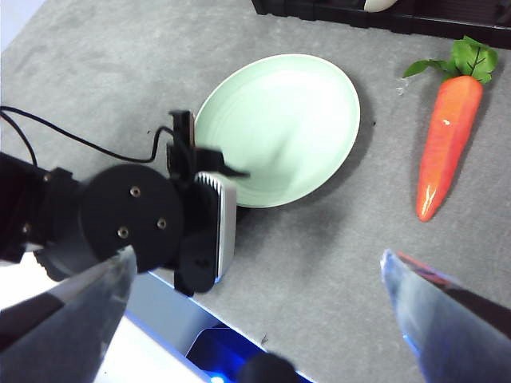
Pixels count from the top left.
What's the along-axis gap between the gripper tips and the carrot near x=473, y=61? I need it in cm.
25.2 cm
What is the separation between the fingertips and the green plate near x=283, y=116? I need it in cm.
32.1 cm
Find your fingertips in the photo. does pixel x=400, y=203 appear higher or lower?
Higher
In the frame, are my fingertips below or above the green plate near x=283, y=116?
Below
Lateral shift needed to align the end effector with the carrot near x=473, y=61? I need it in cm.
Right by 20.3 cm
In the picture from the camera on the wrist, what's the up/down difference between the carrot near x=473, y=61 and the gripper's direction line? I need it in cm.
Up by 6.2 cm
